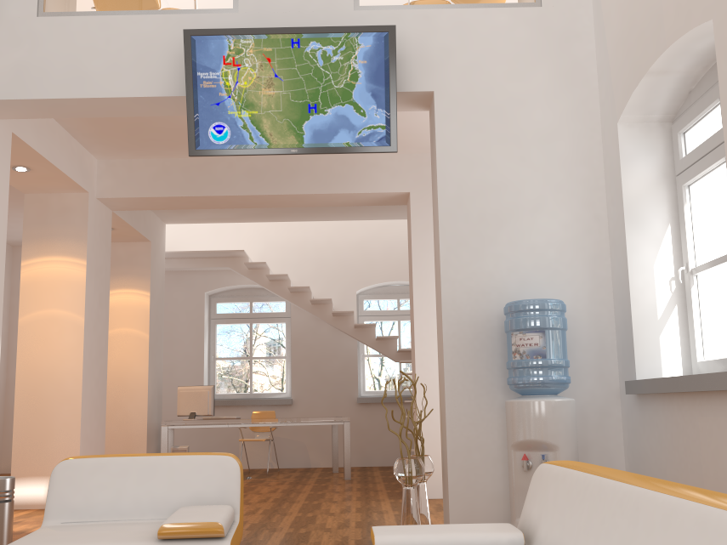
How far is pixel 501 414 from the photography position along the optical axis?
4.80 m

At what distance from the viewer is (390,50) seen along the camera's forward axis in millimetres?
4974

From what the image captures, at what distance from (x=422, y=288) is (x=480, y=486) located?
295 centimetres

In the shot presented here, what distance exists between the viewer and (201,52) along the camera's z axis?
497 centimetres

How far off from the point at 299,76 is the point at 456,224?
4.65 feet

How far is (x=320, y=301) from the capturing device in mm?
10359

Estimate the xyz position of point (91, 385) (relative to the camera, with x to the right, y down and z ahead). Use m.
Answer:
(-2.65, 1.10, 7.28)

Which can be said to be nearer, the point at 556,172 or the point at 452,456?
the point at 452,456

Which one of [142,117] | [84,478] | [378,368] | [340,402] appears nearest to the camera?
[84,478]

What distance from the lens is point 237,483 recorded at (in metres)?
3.63

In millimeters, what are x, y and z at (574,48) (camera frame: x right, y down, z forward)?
(1448, -1535, 5236)

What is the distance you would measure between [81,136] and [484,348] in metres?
4.36

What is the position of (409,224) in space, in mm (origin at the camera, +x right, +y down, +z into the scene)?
(470, -487, 7751)

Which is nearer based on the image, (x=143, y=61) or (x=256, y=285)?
(x=143, y=61)

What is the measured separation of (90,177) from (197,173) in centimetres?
103

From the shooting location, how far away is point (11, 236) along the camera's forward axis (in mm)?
10850

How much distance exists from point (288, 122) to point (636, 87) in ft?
7.13

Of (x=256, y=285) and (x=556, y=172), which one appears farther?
(x=256, y=285)

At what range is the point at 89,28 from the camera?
524cm

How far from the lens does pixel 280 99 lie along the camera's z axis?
500cm

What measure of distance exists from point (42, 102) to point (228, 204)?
2840 millimetres

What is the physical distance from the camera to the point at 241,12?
5269mm

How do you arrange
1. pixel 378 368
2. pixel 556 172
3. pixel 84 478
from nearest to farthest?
1. pixel 84 478
2. pixel 556 172
3. pixel 378 368
